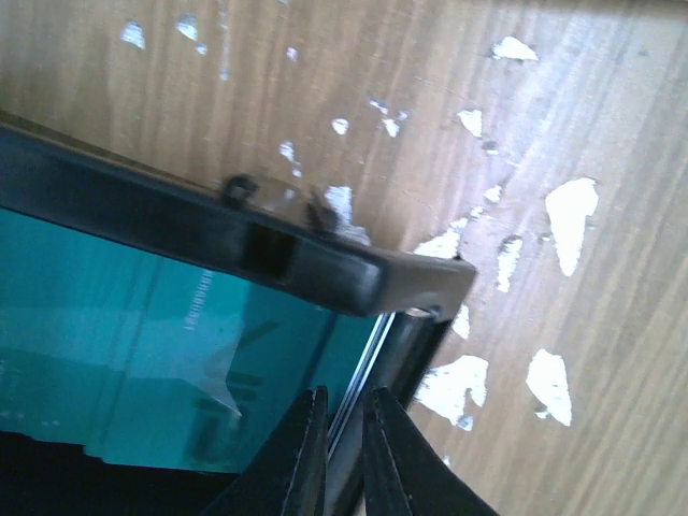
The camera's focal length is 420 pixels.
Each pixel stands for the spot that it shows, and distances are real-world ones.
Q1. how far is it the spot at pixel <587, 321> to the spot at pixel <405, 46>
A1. 11.9 centimetres.

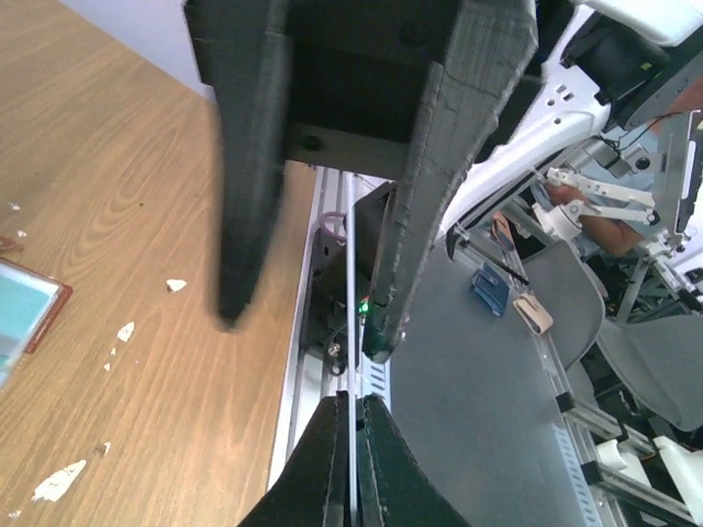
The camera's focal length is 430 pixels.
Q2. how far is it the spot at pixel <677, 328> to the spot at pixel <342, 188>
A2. 145.2 centimetres.

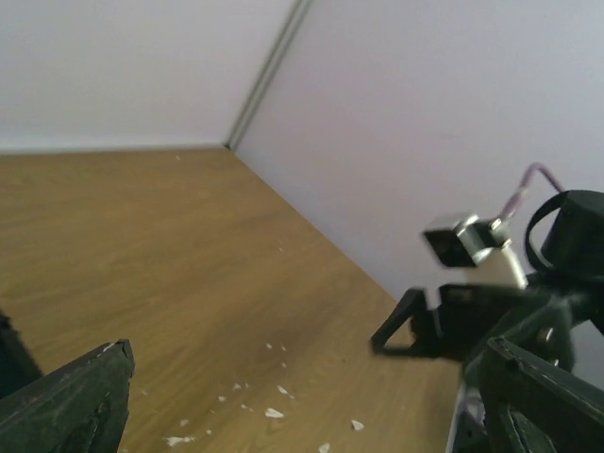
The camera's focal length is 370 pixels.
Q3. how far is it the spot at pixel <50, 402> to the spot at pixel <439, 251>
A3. 29.3 centimetres.

